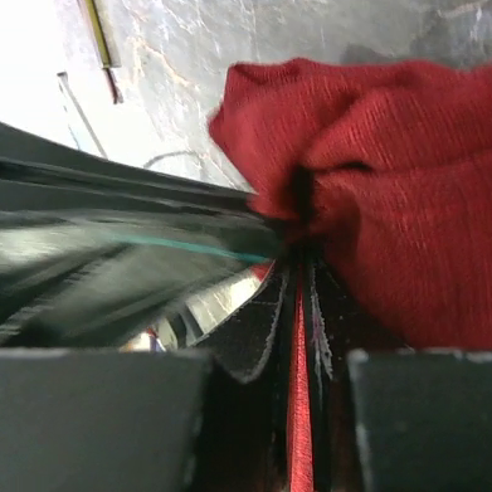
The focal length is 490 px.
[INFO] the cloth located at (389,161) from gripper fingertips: 7.1 cm
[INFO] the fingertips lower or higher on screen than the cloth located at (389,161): lower
